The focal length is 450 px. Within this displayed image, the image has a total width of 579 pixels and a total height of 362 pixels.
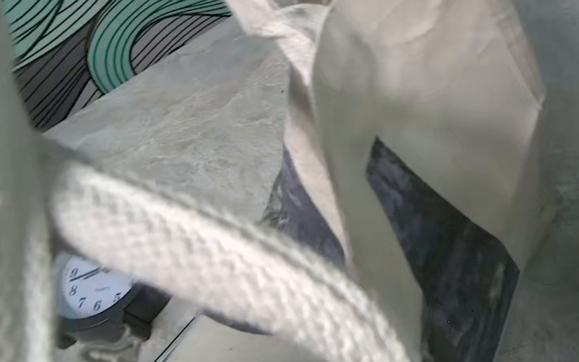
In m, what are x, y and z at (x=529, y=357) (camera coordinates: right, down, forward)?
(0.185, 0.128, 0.339)

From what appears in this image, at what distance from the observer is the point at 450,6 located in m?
0.178

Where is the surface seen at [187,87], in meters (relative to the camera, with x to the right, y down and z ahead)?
(-0.120, -0.112, 0.587)

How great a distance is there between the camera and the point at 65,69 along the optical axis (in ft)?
2.066

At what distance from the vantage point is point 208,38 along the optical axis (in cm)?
62.7

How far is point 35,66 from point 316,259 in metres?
0.631

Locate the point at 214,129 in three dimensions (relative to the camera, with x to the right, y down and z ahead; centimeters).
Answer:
(-8.0, -5.8, 54.1)

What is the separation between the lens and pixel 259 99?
54.7cm

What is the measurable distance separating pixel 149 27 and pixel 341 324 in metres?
0.648

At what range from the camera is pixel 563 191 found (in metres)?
0.386

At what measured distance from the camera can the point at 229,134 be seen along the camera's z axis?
1.748ft

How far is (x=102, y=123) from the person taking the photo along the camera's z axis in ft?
1.944

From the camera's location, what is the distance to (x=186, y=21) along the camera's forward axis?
0.670 meters

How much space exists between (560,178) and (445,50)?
0.283 metres

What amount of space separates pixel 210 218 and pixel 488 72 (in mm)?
180

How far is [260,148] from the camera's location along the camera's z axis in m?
0.511
